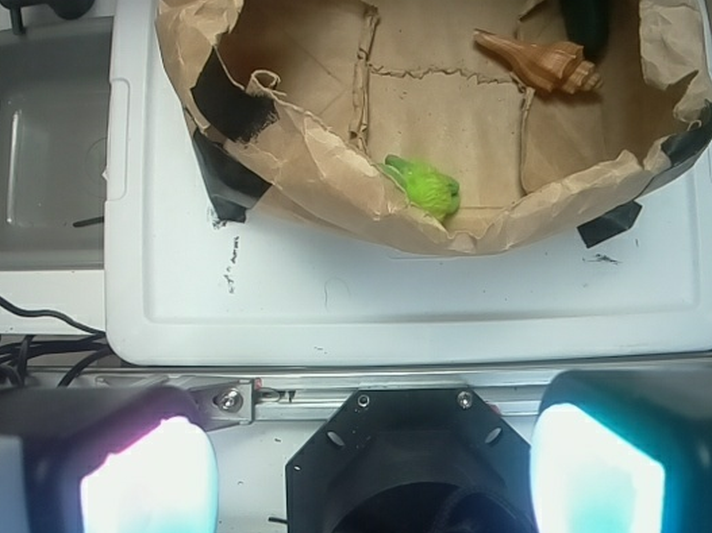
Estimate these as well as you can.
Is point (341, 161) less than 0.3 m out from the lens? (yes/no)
yes
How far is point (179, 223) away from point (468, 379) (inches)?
around 8.3 in
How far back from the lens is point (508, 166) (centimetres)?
around 28.8 cm
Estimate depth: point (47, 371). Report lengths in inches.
around 11.9 in
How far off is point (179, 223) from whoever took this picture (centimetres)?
around 29.1 cm
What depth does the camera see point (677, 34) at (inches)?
around 7.1 in
